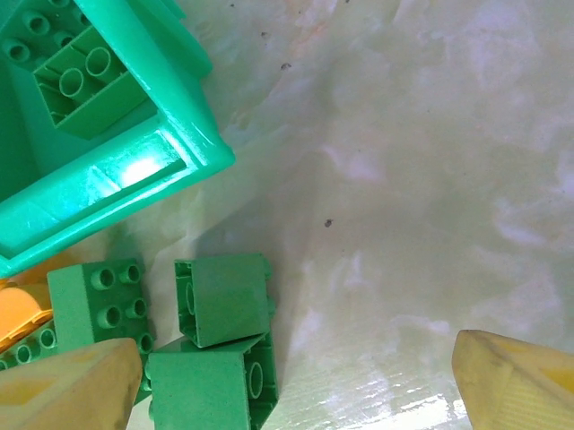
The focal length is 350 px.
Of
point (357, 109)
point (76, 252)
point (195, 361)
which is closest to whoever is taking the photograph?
point (195, 361)

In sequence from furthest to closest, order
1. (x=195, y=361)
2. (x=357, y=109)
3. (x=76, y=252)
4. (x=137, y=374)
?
1. (x=76, y=252)
2. (x=357, y=109)
3. (x=195, y=361)
4. (x=137, y=374)

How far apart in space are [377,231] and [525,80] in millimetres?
78

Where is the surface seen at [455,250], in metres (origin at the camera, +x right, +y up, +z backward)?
(0.063, -0.013, -0.132)

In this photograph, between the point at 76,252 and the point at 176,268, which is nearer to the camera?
the point at 176,268

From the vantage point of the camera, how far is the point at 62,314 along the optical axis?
14.1cm

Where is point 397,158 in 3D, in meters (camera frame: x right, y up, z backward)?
(0.043, 0.023, -0.139)

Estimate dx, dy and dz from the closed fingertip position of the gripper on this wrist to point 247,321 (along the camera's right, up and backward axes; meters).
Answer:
(-0.018, -0.004, -0.040)

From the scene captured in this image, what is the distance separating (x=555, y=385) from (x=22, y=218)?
0.170m

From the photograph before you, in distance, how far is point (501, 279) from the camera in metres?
0.127

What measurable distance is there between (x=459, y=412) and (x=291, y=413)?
0.066 meters

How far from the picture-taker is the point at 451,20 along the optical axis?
136mm

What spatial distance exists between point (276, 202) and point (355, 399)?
87mm

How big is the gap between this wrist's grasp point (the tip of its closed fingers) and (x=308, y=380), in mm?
62

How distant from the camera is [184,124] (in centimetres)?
11.5

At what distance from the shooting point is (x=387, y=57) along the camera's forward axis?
142 mm

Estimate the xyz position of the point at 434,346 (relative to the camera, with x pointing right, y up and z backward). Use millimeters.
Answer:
(55, -50, -133)

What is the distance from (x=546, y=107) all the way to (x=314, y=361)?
5.20 inches

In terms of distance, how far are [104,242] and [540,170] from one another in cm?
19.4

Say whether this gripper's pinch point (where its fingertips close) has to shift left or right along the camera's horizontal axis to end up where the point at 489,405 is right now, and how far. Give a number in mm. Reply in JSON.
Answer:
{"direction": "right", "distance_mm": 43}

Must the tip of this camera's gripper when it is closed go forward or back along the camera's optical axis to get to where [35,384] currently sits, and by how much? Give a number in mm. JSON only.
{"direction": "back", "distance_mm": 22}

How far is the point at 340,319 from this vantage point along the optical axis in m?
0.143

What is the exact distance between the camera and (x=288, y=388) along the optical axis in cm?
14.7

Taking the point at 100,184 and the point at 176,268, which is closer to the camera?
the point at 100,184

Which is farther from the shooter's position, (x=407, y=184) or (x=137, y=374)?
(x=407, y=184)

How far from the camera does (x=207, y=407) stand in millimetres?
122

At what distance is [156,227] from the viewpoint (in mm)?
168
